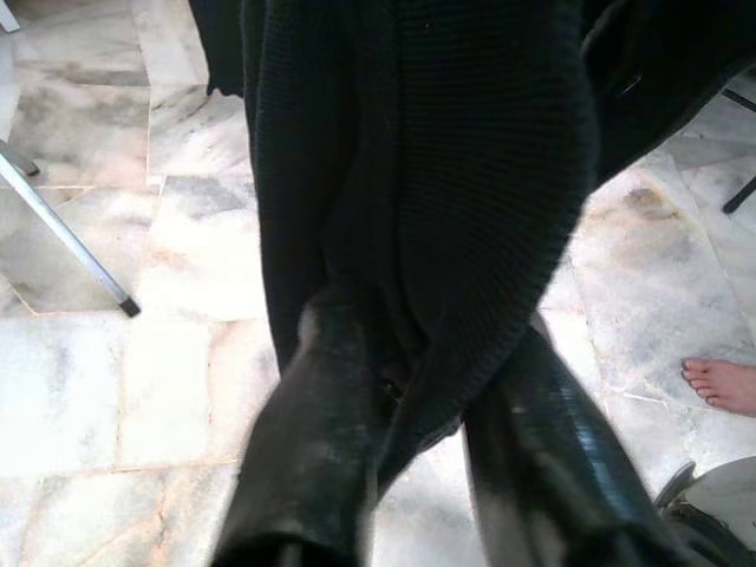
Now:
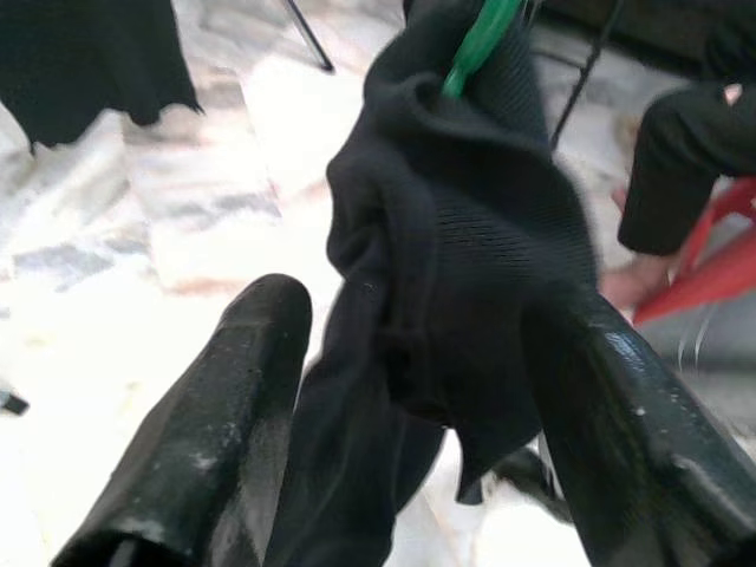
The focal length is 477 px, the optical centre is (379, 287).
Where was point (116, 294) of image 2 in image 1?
[241, 235]
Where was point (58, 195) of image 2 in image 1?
[218, 132]
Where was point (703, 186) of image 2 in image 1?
out of view
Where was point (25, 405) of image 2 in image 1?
[138, 310]
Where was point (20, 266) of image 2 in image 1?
[169, 186]
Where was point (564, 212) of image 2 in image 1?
on the gripper
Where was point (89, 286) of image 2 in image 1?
[220, 221]
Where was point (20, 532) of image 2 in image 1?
[103, 421]
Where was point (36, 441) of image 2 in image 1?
[137, 345]
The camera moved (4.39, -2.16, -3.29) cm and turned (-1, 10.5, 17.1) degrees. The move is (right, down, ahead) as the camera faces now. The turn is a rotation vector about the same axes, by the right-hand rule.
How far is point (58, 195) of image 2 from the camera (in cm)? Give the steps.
In image 1: (218, 132)
Lens distortion: small
Corrected for the turn = (218, 132) rotated by (1, -10.5, -17.1) degrees = (68, 181)
Disparity in y = 181 − 195 = -14 px
Pixels from centre = 181 − 287 = -106 px
Depth = (focal length × move down − pixels from centre × move ahead) ÷ disparity = (477 × (-2.16) − (-106) × (-3.29)) ÷ (-14) = (-1030.32 − 348.74) ÷ (-14) = -1379.06 ÷ (-14) = 98.5 cm
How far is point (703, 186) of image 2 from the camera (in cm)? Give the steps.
In image 1: out of view, so can't triangulate
Depth by eye ≈ 68.9 cm
